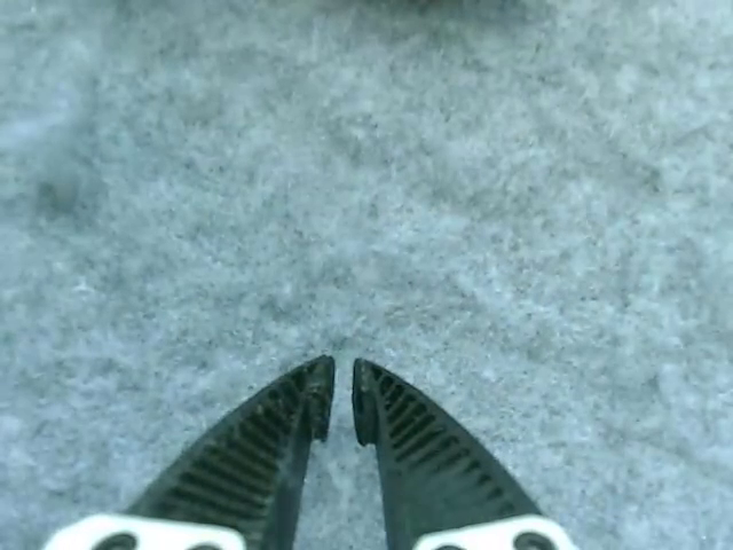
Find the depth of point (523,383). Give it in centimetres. 13.6 centimetres
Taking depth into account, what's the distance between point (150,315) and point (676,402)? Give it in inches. 5.5 inches
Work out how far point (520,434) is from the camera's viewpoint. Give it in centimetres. 13.5 centimetres
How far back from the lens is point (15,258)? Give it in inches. 5.1 inches
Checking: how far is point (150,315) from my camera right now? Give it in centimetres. 13.0 centimetres
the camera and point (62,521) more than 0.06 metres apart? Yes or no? yes
